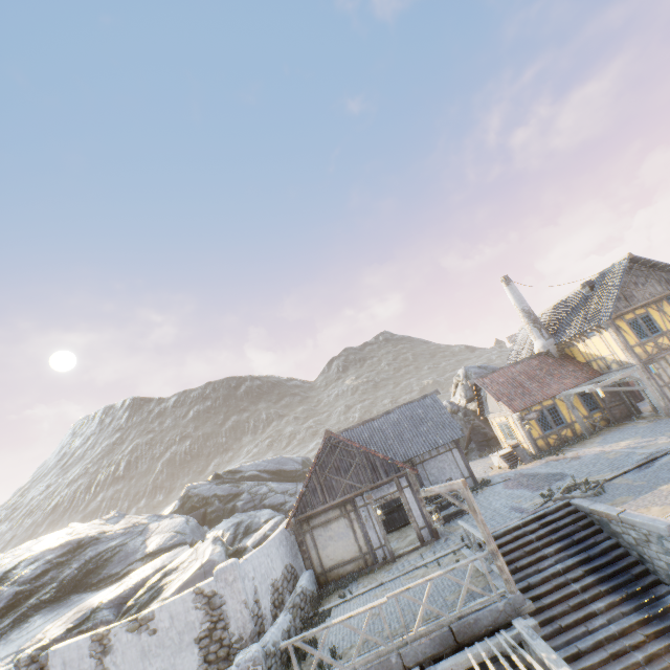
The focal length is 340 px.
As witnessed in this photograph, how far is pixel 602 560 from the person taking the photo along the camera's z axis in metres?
10.9

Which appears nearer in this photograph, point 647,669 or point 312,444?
point 647,669

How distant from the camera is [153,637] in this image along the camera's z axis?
9883 mm

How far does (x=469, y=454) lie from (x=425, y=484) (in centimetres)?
1053

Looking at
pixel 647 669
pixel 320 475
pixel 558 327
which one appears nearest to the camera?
pixel 647 669

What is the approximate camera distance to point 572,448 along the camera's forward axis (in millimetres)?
19594

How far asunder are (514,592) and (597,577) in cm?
401

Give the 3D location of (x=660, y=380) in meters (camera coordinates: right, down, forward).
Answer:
(18.22, 2.55, 18.78)

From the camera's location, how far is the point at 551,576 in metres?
11.0

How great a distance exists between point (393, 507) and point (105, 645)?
13261 mm

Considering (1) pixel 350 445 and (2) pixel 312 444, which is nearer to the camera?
(1) pixel 350 445

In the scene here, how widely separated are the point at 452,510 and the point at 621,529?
760 cm

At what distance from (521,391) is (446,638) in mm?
17359

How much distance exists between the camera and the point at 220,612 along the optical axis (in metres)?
9.98

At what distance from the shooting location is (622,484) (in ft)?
41.4

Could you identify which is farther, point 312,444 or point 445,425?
point 312,444

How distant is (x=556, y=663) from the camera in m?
6.65

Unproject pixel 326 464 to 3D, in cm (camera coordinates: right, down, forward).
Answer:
(-41, 595, 1543)

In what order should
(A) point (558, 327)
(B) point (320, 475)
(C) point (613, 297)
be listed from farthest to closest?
(A) point (558, 327) → (C) point (613, 297) → (B) point (320, 475)

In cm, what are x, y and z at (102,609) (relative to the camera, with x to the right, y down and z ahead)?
(-1017, 1200, 1462)

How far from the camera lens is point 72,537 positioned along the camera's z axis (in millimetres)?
21484

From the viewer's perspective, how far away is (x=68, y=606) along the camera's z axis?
16094 mm

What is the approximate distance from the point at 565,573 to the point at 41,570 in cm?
2515
